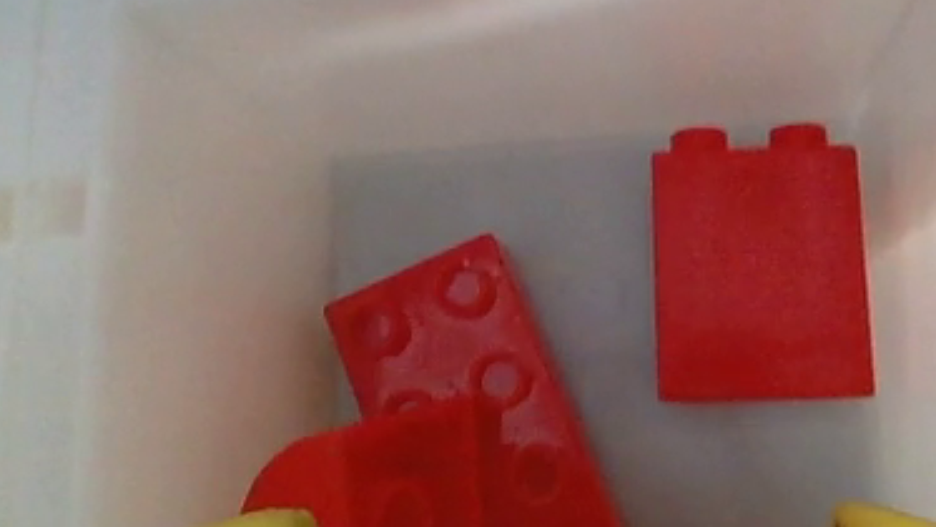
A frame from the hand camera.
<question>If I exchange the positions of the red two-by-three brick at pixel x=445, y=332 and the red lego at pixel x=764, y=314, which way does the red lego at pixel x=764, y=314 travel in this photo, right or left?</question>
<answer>left</answer>
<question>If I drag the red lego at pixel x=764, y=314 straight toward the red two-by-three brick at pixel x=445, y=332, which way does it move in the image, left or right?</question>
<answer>left</answer>
